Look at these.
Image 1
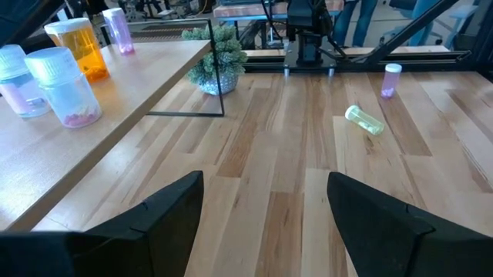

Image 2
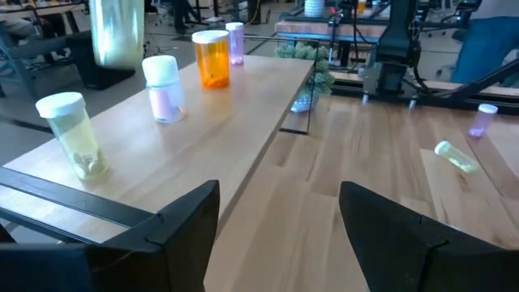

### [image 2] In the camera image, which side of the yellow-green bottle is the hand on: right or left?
right

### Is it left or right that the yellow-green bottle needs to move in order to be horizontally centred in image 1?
left

